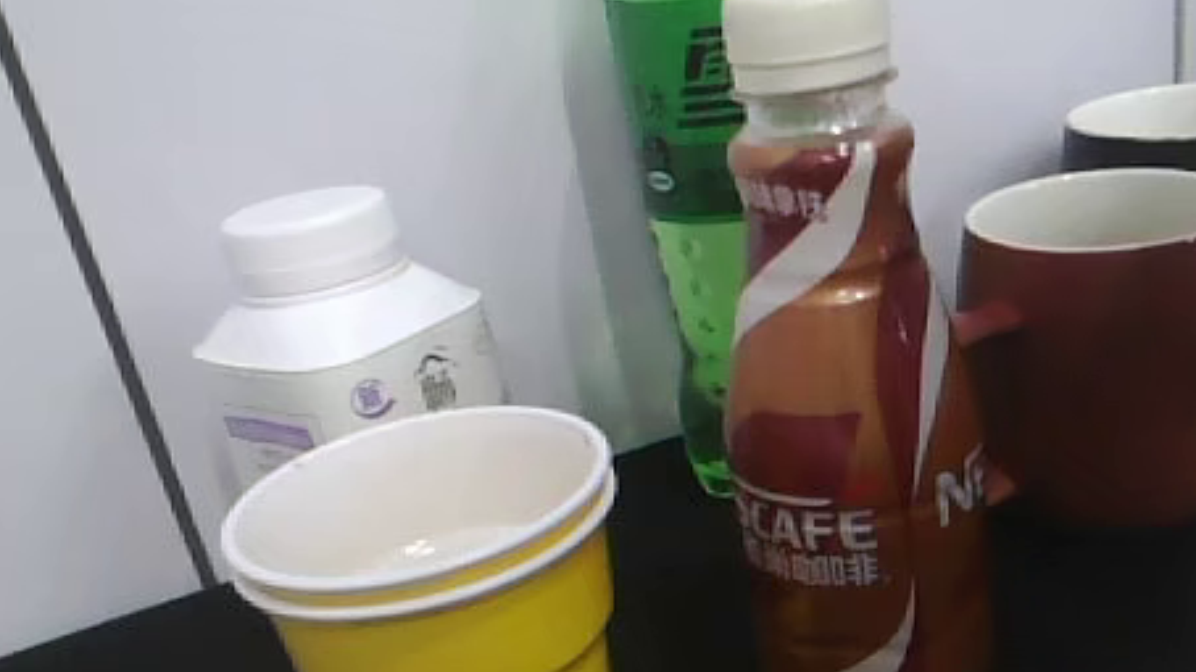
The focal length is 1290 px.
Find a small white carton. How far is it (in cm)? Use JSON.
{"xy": [346, 333], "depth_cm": 29.2}
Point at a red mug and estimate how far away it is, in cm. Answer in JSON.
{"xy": [1107, 333], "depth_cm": 33.1}
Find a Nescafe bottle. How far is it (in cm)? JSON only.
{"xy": [844, 438], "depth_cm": 25.6}
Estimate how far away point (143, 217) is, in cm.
34.9
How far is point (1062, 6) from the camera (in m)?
0.493
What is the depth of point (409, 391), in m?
0.300
